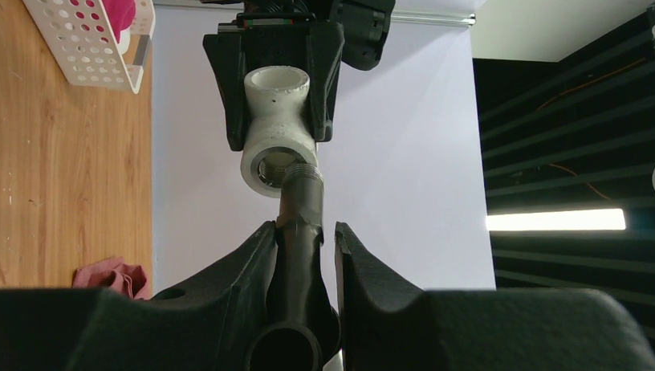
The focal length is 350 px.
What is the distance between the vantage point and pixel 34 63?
0.380 metres

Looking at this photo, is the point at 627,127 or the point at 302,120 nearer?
the point at 302,120

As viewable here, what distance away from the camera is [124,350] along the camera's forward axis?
37mm

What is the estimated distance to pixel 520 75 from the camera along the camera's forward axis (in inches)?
97.92

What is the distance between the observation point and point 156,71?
873 millimetres

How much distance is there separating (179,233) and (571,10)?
1.920 meters

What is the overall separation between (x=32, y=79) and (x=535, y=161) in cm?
275.8

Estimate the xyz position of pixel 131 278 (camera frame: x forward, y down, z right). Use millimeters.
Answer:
(561, 153, -324)

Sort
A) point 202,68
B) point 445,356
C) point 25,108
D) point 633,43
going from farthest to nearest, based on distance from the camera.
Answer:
point 633,43
point 202,68
point 25,108
point 445,356

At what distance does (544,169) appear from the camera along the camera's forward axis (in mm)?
2411

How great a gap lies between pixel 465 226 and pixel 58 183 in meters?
0.953

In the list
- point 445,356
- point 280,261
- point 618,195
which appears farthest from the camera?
point 618,195

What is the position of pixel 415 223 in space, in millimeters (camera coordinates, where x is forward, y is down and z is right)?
(979, 107, 248)

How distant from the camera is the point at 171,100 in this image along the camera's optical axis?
87.3 cm

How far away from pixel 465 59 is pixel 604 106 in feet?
4.714

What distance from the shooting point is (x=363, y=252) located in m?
0.105

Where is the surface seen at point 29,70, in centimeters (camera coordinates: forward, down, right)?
(37.3, -12.8, -33.2)

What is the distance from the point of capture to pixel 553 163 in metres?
2.319

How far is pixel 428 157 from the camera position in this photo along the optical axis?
1.012 meters

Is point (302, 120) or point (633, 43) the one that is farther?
point (633, 43)

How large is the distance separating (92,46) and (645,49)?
2.334 m

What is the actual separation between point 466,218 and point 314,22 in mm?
926
